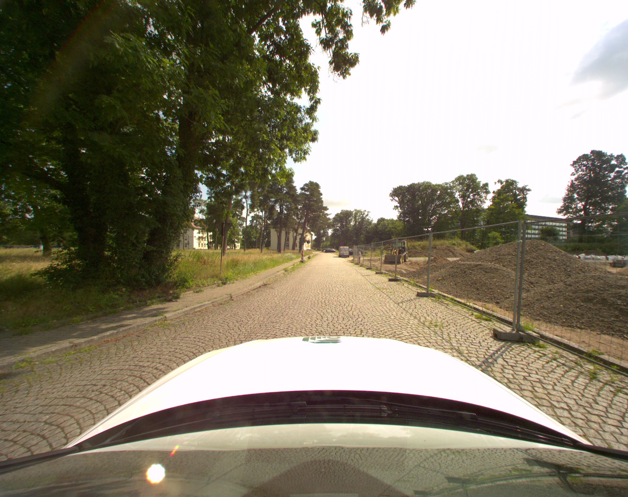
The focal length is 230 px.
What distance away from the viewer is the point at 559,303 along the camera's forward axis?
6.19 m

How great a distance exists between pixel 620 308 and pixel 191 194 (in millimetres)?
11562

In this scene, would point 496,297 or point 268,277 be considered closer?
point 496,297

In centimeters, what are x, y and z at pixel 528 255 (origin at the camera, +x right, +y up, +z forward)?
(852, -32, 955)

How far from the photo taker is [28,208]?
2104 cm

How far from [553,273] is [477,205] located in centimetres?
7896

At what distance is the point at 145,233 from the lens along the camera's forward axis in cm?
728

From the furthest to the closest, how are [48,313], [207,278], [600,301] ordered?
[207,278]
[600,301]
[48,313]

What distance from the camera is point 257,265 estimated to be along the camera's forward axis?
53.8 ft

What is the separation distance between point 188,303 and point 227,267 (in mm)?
5844

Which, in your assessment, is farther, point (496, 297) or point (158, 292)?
point (496, 297)

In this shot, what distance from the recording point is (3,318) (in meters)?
4.44

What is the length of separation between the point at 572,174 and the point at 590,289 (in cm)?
7242

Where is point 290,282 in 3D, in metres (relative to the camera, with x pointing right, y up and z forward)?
(-1.28, -1.59, 10.69)

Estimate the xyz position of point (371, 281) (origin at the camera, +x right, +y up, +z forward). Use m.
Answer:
(2.46, -1.55, 10.83)

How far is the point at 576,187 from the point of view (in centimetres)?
5098

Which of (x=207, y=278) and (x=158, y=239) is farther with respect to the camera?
(x=207, y=278)

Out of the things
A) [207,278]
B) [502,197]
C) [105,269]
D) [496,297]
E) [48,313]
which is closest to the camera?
[48,313]

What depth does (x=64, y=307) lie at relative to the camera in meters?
5.26

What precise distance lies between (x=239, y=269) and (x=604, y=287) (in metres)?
13.1

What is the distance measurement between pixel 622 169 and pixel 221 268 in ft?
260

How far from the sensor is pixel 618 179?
49.5m

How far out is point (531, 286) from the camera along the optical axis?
8.10m
